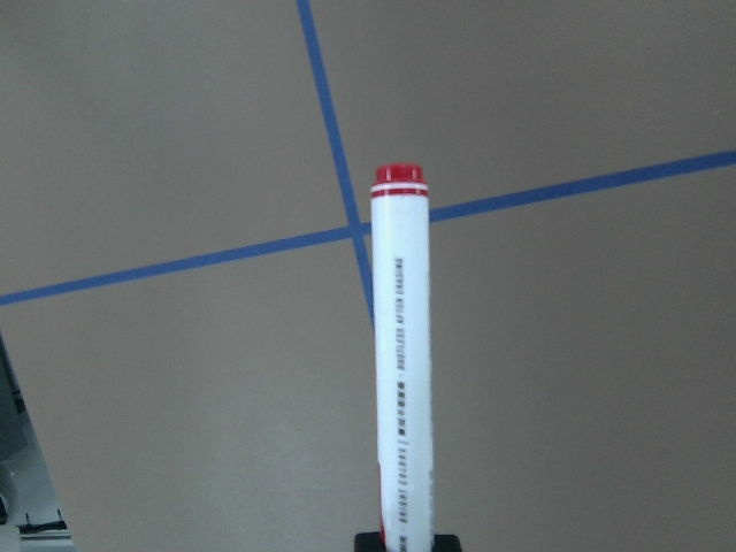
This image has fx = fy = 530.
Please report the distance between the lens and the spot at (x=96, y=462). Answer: about 56.0 centimetres
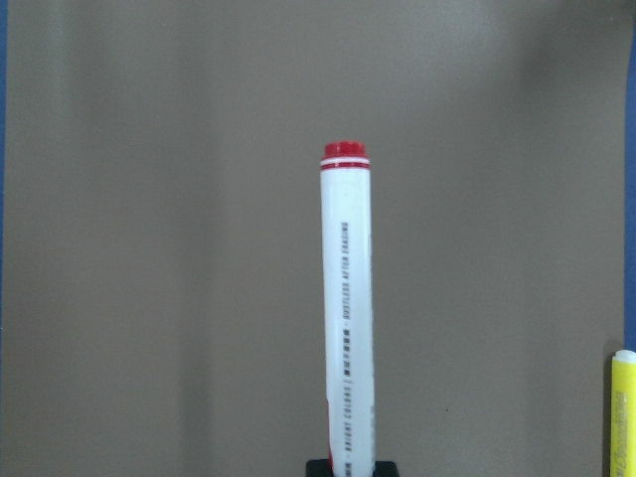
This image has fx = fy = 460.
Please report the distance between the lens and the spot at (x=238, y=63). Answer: about 28.0 centimetres
